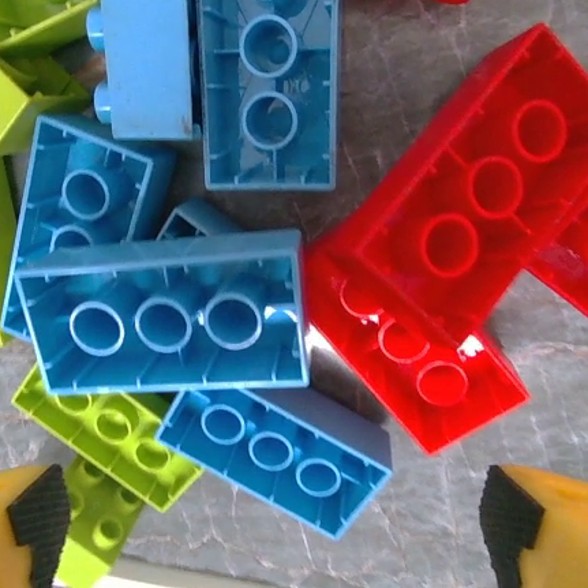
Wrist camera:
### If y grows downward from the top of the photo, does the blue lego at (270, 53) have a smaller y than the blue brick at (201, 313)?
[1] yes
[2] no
1

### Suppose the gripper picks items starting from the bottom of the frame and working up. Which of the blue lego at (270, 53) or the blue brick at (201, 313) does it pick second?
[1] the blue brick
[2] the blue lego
2

